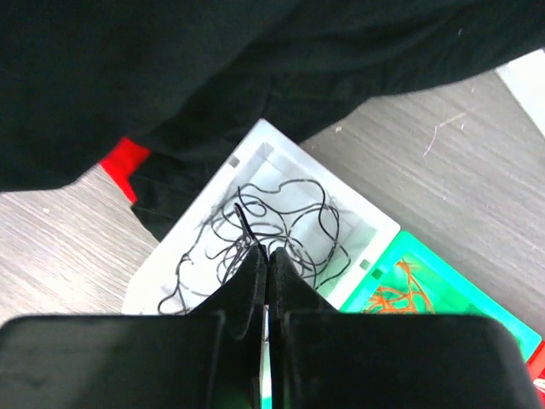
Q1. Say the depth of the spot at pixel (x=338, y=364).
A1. 3.1 centimeters or so.

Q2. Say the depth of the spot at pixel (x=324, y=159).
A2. 32.6 centimeters or so.

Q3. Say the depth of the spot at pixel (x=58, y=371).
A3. 3.1 centimeters or so.

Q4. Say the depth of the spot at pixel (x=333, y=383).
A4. 3.0 centimeters or so.

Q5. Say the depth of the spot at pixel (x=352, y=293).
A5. 24.5 centimeters or so.

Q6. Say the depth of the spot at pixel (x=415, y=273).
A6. 25.0 centimeters or so.

